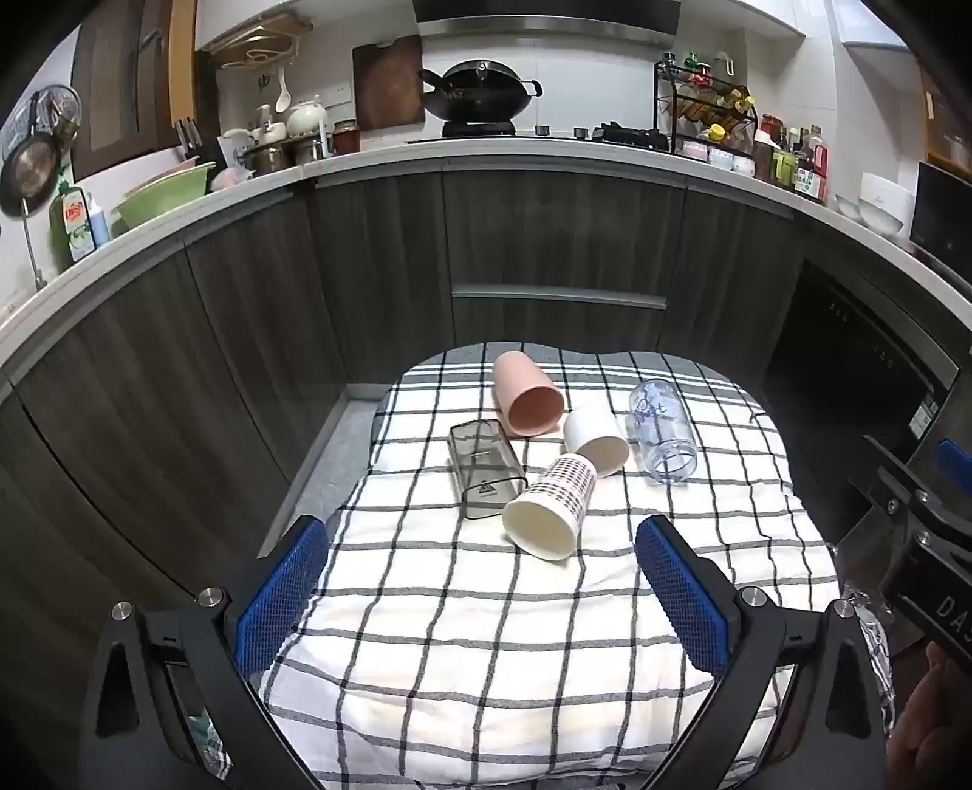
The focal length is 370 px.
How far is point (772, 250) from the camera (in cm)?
71.4
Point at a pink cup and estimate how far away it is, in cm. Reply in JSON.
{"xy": [521, 391], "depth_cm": 42.0}
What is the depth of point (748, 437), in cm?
43.4
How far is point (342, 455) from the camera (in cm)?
107.5
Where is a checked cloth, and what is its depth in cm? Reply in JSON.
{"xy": [443, 657], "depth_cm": 26.2}
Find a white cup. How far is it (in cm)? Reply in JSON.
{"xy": [545, 516], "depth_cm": 30.7}
